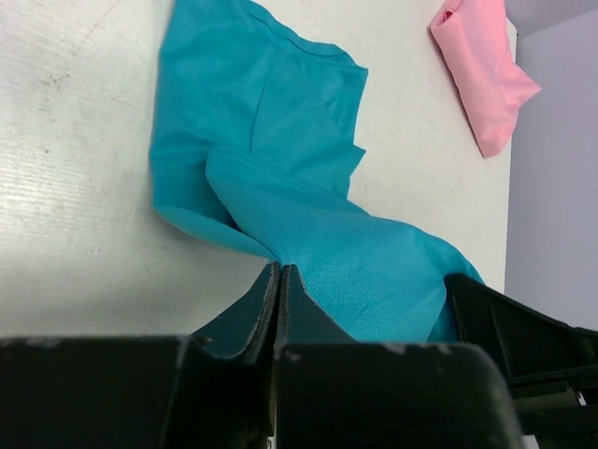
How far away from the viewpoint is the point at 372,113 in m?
0.433

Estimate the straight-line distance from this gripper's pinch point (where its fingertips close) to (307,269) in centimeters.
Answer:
2.4

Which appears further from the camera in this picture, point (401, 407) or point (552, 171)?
point (552, 171)

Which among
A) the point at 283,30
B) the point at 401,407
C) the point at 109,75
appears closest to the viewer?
the point at 401,407

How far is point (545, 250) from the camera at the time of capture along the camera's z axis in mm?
665

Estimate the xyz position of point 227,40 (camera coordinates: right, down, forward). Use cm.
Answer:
(-5.8, -15.8, 30.6)

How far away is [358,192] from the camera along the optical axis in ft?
1.363

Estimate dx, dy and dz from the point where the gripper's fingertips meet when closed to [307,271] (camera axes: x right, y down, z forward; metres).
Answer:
(0.010, 0.003, 0.021)

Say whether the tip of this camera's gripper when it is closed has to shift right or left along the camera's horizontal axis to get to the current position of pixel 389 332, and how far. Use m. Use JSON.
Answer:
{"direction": "right", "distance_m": 0.056}

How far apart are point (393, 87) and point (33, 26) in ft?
1.219

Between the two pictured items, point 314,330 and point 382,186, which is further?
point 382,186

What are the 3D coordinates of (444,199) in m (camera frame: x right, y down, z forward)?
(0.212, -0.042, 0.527)

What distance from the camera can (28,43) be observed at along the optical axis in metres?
0.229

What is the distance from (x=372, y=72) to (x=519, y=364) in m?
0.348

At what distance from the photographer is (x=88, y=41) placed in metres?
0.250

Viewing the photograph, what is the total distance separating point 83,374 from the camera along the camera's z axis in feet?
0.102

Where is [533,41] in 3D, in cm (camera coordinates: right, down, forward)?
(46.9, -37.1, 72.1)

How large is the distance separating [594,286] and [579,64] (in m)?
0.396

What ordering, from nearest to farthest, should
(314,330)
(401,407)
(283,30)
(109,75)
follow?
1. (401,407)
2. (314,330)
3. (109,75)
4. (283,30)

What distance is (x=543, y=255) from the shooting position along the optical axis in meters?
0.665

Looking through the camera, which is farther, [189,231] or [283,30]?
[283,30]

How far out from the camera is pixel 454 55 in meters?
0.510

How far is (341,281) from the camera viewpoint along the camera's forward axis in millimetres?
183

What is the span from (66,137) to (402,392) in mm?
275

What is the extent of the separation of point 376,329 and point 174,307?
0.533 ft

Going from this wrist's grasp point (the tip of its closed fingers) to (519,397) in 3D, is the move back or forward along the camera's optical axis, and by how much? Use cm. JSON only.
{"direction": "forward", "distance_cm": 4.3}

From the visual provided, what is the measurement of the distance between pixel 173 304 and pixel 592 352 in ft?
0.873
